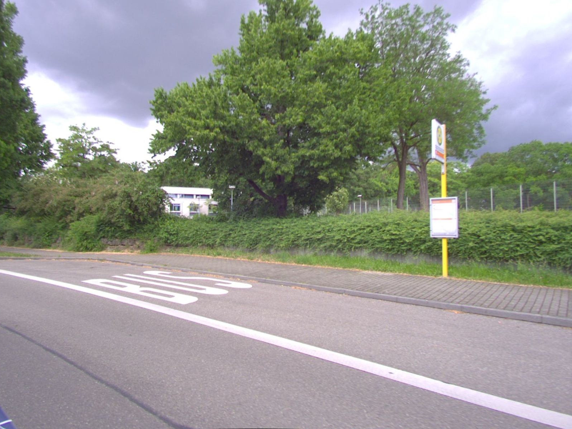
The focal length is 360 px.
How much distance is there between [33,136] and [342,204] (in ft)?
125

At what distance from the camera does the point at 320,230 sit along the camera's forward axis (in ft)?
38.9

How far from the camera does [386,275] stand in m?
8.46

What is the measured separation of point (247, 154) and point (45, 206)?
1197 centimetres

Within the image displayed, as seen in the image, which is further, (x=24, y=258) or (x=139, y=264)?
(x=24, y=258)

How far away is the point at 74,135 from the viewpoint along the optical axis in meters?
54.8

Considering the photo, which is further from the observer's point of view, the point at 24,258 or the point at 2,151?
the point at 2,151

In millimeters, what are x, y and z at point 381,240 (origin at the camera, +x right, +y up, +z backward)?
(2739, -745, -10587)

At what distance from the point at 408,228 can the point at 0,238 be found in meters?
22.0

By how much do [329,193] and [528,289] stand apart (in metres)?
8.97

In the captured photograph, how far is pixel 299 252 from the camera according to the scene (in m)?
12.2

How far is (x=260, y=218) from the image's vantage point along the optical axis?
50.4ft

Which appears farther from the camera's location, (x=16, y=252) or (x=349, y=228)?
(x=16, y=252)

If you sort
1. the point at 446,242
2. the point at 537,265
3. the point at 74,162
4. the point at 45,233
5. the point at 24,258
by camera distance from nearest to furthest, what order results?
the point at 537,265 < the point at 446,242 < the point at 24,258 < the point at 45,233 < the point at 74,162

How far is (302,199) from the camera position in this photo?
1529cm

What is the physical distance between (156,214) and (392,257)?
10164mm

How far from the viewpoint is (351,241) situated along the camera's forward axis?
11148 millimetres

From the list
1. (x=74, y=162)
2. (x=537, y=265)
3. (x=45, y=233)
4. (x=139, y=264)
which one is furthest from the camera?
(x=74, y=162)

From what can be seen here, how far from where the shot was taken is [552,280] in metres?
7.45

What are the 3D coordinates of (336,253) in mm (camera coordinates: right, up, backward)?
(1544, -1172, -11241)

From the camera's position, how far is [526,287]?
6994mm

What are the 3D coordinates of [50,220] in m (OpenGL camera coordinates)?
(-12.10, -0.30, -17.51)

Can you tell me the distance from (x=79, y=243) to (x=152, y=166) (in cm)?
455
